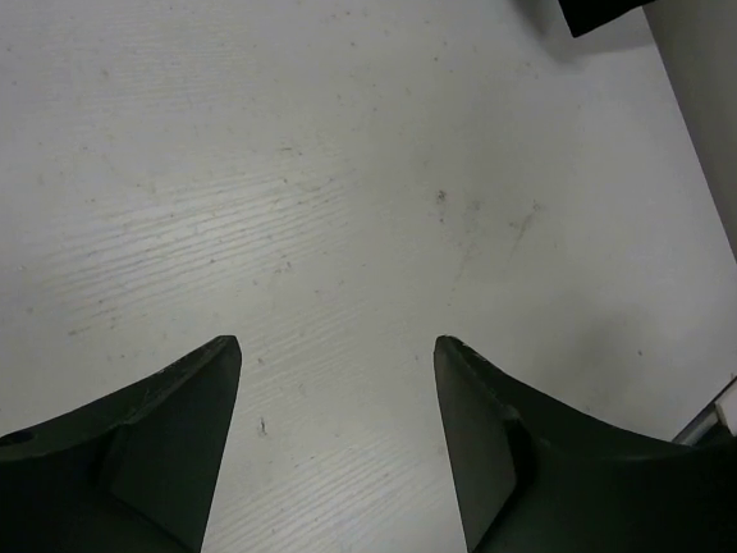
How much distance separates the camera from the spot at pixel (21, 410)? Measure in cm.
21.1 cm

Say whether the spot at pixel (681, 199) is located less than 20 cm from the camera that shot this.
No

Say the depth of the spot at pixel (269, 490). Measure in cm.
26.0 cm

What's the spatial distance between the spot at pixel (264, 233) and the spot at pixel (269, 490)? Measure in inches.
5.6 in

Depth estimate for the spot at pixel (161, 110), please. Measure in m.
0.267 m

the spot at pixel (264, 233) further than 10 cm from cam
Yes

